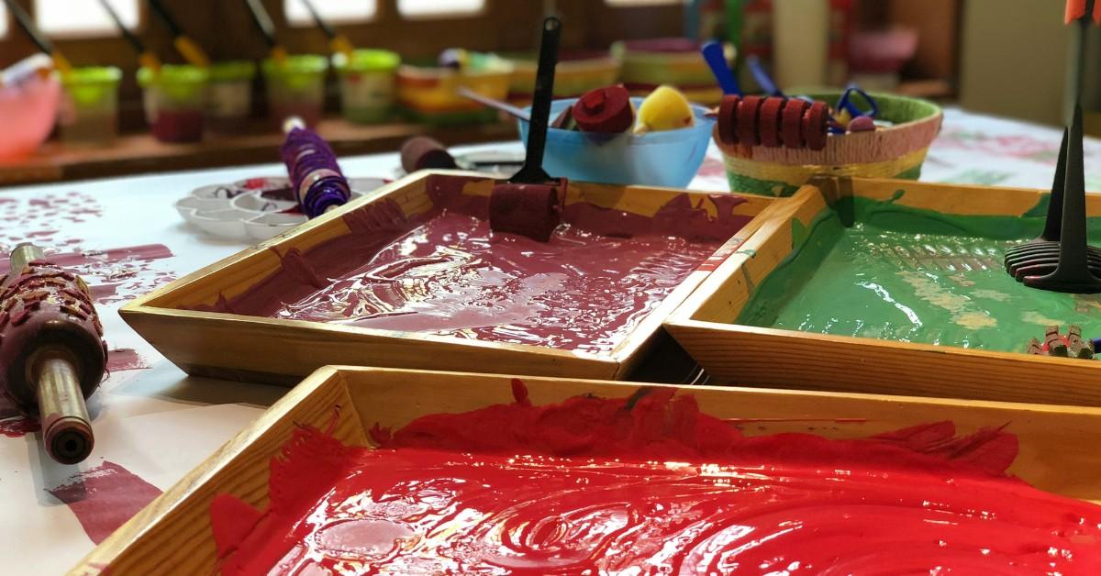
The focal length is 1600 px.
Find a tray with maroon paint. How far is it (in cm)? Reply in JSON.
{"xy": [451, 285], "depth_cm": 110.0}
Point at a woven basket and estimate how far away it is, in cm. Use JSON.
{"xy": [839, 151], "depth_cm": 124.0}
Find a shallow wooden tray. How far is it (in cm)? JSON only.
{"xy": [384, 347], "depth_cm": 95.4}
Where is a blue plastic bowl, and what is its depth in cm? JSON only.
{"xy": [627, 153], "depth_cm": 126.3}
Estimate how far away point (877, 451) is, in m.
0.89
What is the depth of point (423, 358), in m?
0.95
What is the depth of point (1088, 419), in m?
0.88
